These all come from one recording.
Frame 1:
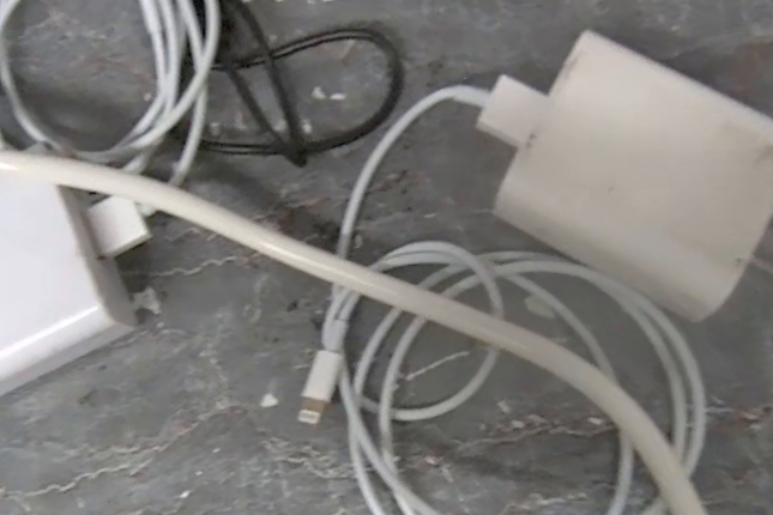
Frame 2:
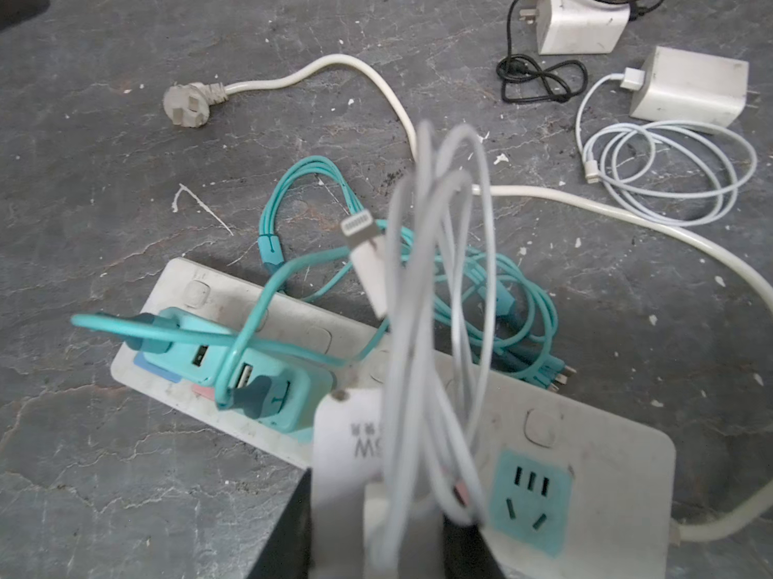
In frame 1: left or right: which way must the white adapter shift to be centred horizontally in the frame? left
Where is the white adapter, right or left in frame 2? right
